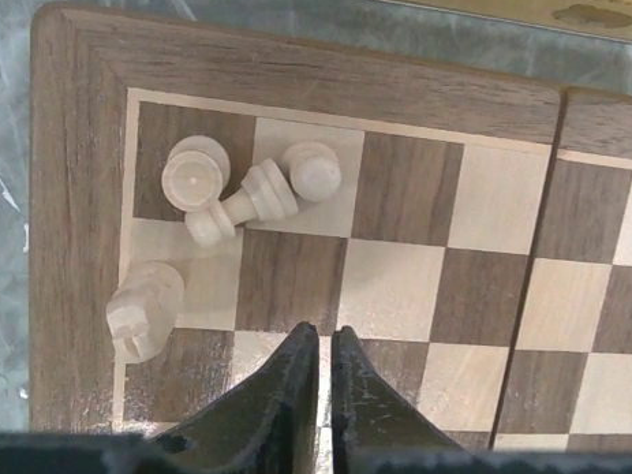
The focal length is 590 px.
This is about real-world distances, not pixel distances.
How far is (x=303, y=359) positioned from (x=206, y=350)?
0.206ft

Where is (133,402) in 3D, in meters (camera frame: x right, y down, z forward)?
(-0.053, 0.049, 0.174)

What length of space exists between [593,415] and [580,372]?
0.061 feet

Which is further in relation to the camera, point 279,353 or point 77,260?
point 77,260

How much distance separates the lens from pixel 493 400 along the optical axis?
190mm

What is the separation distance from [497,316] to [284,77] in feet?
0.319

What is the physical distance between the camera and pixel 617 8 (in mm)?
158

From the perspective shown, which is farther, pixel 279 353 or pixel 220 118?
pixel 220 118

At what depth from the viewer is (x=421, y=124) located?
167mm

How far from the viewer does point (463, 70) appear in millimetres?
165

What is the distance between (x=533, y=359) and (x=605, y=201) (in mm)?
56

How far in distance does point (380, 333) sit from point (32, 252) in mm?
101

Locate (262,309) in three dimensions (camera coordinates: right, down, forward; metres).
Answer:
(-0.015, 0.021, 0.173)

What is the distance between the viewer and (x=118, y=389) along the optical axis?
0.173 m

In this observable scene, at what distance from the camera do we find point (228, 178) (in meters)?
0.158

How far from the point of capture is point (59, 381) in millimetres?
170

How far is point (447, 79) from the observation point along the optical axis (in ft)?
0.541

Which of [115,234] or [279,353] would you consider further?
[115,234]

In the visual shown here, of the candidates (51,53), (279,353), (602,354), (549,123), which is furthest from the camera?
(602,354)

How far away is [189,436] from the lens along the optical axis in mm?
78

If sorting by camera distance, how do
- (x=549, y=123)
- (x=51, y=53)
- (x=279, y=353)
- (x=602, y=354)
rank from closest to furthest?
(x=279, y=353), (x=51, y=53), (x=549, y=123), (x=602, y=354)

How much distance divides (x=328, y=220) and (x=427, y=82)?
0.047 meters

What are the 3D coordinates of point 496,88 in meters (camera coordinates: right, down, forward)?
(0.052, -0.042, 0.167)
